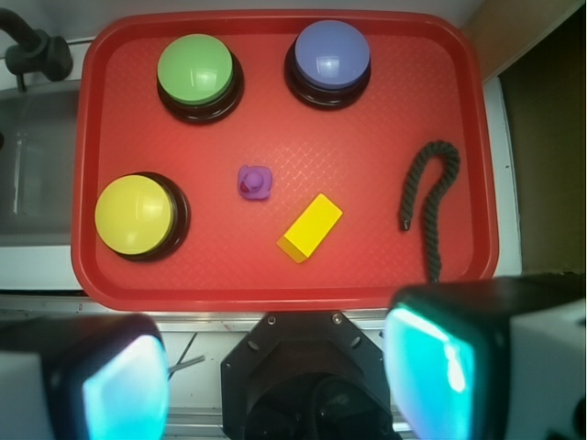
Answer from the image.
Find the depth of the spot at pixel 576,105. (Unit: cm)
~22.8 cm

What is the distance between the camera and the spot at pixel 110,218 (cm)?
~25.2 cm

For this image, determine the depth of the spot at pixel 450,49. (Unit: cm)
~30.6 cm

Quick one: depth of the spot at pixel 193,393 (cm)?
~28.5 cm

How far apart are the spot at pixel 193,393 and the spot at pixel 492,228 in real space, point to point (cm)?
~32.9 cm

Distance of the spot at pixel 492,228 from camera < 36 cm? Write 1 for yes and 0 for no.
1

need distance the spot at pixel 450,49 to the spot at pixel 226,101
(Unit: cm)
~24.6 cm

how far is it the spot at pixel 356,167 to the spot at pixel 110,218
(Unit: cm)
~22.9 cm

